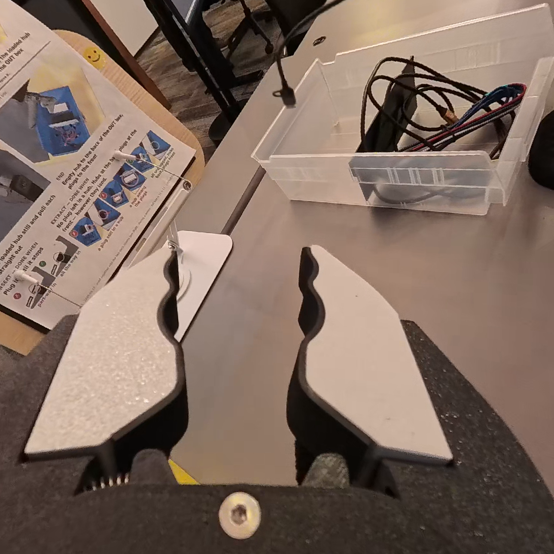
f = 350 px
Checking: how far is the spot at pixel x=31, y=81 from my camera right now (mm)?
350 millimeters
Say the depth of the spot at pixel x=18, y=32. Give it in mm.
347 millimeters
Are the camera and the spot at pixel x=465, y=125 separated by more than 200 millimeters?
yes
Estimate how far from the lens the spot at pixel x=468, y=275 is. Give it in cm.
37.3 centimeters
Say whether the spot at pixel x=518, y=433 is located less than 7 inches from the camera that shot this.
no
